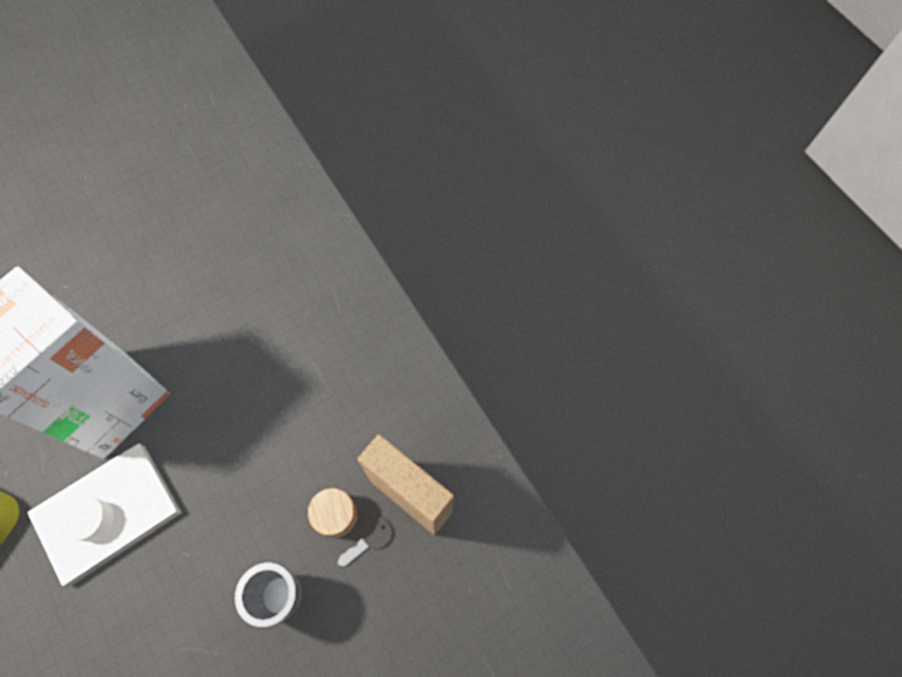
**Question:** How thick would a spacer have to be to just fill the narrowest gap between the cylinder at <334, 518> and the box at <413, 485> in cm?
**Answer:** 2.3

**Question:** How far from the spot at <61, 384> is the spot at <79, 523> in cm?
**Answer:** 13.3

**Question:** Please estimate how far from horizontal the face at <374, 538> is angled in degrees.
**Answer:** 0

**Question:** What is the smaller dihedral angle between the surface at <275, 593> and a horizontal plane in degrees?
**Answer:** 0

